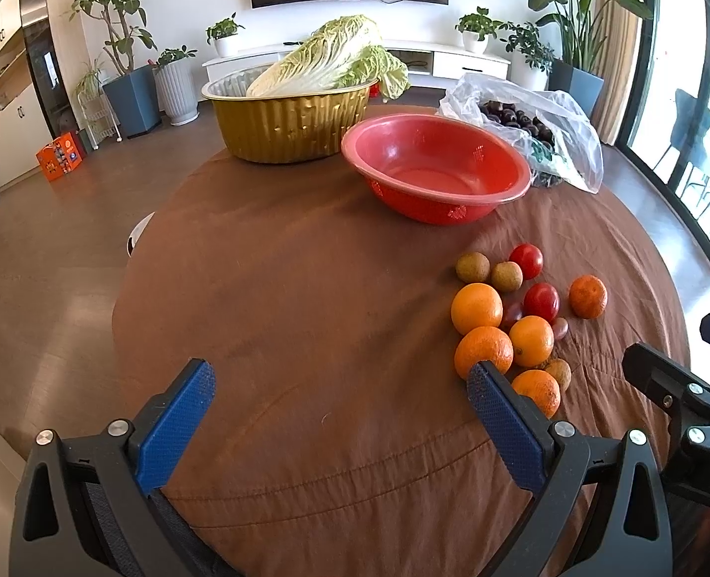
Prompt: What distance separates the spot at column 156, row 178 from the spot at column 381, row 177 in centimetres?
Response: distance from the spot at column 156, row 178 to the spot at column 381, row 177 is roughly 159.8 centimetres

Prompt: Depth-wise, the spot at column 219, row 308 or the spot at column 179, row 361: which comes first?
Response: Comparing how far the spot at column 219, row 308 and the spot at column 179, row 361 are from the camera, the nearer is the spot at column 179, row 361.

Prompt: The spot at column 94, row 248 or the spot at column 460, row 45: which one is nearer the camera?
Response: In the comparison between the spot at column 94, row 248 and the spot at column 460, row 45, the closer to the camera is the spot at column 94, row 248.

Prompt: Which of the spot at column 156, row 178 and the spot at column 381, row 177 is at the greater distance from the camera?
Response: In this photo, of the spot at column 156, row 178 and the spot at column 381, row 177, the more distant one is the spot at column 156, row 178.

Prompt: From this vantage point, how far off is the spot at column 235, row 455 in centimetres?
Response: The spot at column 235, row 455 has a depth from the camera of 15.5 centimetres.

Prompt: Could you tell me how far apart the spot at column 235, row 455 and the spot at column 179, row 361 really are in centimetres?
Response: The spot at column 179, row 361 lies at a distance from the spot at column 235, row 455 of about 8.2 centimetres.

